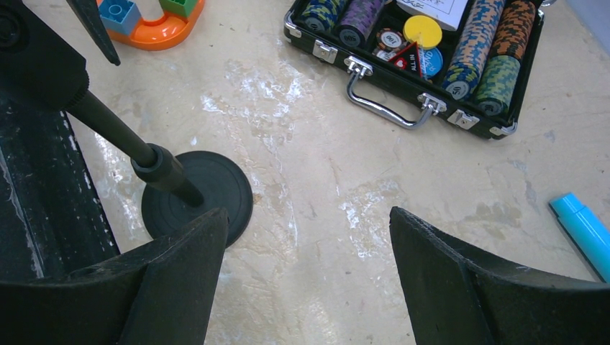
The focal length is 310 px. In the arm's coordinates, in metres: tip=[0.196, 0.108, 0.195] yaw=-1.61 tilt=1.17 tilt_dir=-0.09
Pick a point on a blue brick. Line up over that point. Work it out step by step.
Blue brick: at (119, 24)
Spot straight below the gripper: (285, 263)
Error right in the image ≈ -0.189 m
Error up in the image ≈ 0.239 m
Image right, in the arm's axes = (cos(yaw), sin(yaw)) = (cos(-1.61), sin(-1.61)) = (-0.039, -0.999)
Image up, in the arm's axes = (-sin(yaw), cos(yaw)) = (0.999, -0.039)
Move = error right × image right + error up × image up = -0.189 × (-0.039, -0.999) + 0.239 × (0.999, -0.039) = (0.246, 0.179) m
Target = tip + move = (0.196, 0.108) + (0.246, 0.179) = (0.442, 0.287) m
Length of the move = √(0.246² + 0.179²) = 0.304 m
Already lined up (within 0.02 m)? 0.304 ≥ 0.02, so no
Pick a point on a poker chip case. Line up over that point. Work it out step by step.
Poker chip case: at (420, 91)
Spot straight below the gripper: (285, 263)
Error right in the image ≈ 0.147 m
Error up in the image ≈ 0.190 m
Image right, in the arm's axes = (cos(yaw), sin(yaw)) = (cos(-1.61), sin(-1.61)) = (-0.039, -0.999)
Image up, in the arm's axes = (-sin(yaw), cos(yaw)) = (0.999, -0.039)
Move = error right × image right + error up × image up = 0.147 × (-0.039, -0.999) + 0.190 × (0.999, -0.039) = (0.184, -0.154) m
Target = tip + move = (0.196, 0.108) + (0.184, -0.154) = (0.380, -0.046) m
Length of the move = √(0.184² + (-0.154)²) = 0.240 m
Already lined up (within 0.02 m)? 0.240 ≥ 0.02, so no
